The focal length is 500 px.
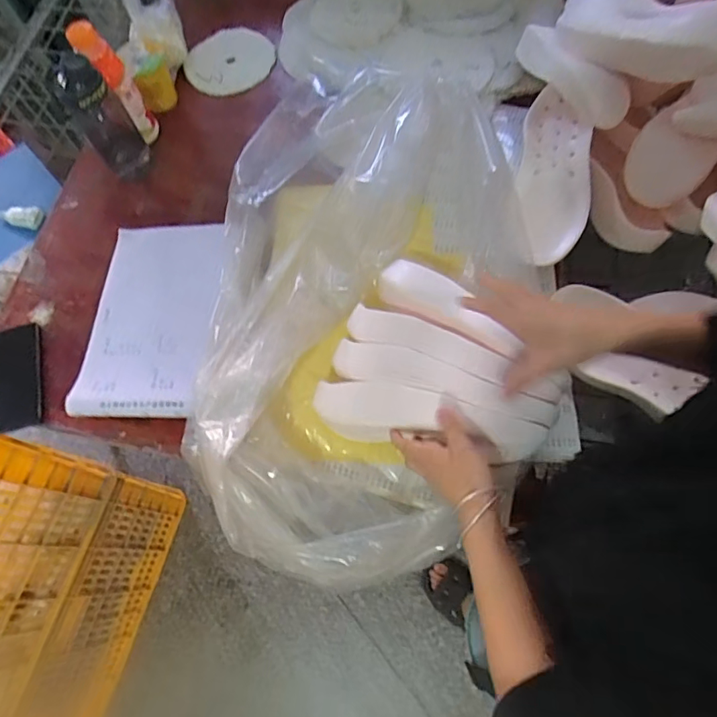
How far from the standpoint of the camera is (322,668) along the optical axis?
1385 millimetres

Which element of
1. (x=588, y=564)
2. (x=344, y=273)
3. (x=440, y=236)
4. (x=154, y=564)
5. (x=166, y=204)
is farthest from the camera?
(x=154, y=564)

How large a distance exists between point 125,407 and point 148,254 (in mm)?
263

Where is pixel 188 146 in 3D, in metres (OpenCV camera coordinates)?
(-0.314, -0.390, 0.930)

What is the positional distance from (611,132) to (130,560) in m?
1.392

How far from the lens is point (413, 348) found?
2.023 ft

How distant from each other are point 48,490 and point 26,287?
0.387m

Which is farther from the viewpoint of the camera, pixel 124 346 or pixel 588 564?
pixel 124 346

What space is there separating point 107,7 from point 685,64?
4.930ft

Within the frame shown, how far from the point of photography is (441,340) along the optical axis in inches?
24.10

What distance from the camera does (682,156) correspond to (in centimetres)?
73.1

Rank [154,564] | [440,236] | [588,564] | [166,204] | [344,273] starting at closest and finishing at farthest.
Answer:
[588,564] → [344,273] → [440,236] → [166,204] → [154,564]

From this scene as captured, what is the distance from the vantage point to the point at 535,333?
49.4 cm

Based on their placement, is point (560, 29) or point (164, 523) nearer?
point (560, 29)

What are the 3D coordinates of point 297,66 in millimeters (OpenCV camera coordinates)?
(-119, -566, 978)

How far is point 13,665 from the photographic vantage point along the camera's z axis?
983 mm

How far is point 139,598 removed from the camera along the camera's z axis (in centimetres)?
139.6

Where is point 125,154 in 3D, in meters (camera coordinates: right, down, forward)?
(-0.403, -0.354, 0.875)

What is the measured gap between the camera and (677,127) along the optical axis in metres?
0.695

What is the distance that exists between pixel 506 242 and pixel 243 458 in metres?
0.471

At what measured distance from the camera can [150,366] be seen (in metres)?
0.727

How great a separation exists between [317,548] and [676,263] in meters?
0.659
